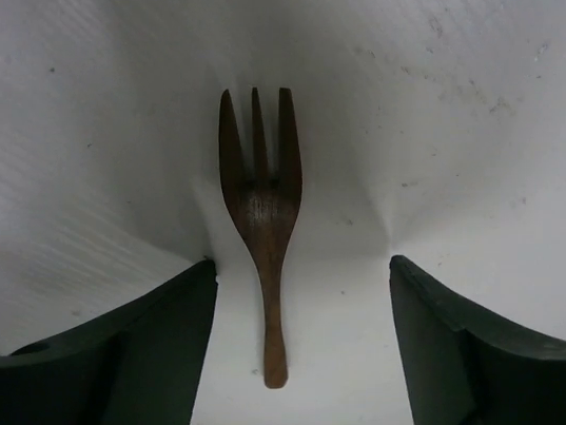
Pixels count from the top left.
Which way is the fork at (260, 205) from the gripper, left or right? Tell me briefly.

Should be left.

